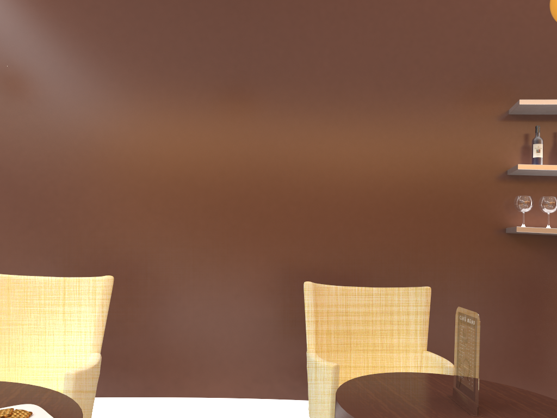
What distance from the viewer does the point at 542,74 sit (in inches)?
138

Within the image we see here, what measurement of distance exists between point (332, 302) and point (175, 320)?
1260 millimetres

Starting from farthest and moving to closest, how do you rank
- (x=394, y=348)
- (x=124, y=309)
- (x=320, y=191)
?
(x=320, y=191), (x=124, y=309), (x=394, y=348)

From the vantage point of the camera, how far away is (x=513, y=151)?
3.50 m

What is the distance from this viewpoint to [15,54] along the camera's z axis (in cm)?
327

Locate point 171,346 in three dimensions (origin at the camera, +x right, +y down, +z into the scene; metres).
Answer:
(-0.75, 0.96, 3.37)

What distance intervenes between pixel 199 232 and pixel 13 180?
50.3 inches

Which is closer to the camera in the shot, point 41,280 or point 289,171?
point 41,280

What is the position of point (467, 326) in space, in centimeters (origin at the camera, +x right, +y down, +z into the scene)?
(67, 42, 172)

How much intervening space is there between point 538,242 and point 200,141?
2.52m

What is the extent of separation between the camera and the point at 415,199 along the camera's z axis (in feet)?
11.7

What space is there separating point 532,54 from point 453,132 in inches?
31.5

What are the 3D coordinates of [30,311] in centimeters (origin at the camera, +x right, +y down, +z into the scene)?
(-119, 49, 231)

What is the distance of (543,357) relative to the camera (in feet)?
11.0

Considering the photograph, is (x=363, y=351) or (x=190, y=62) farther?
(x=190, y=62)

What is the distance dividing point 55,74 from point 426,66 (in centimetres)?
267

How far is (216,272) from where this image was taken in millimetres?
3450

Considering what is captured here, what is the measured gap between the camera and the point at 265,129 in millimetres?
3556

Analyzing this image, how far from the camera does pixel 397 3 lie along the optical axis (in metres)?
3.67

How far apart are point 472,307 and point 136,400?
2483 millimetres

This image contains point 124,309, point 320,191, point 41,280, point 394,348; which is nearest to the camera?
point 41,280

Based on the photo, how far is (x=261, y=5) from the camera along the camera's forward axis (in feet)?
11.9

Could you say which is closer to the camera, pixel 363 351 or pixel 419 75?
pixel 363 351
